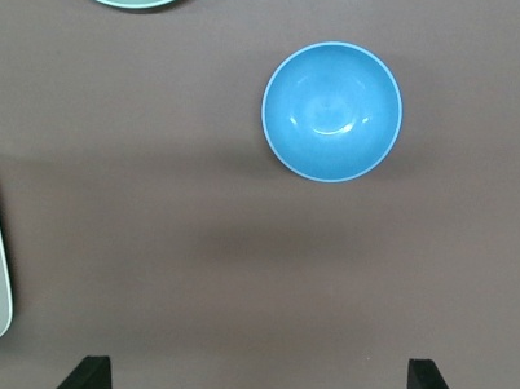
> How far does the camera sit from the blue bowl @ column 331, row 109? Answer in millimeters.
513 millimeters.
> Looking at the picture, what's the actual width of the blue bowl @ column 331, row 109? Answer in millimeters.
134 millimeters.
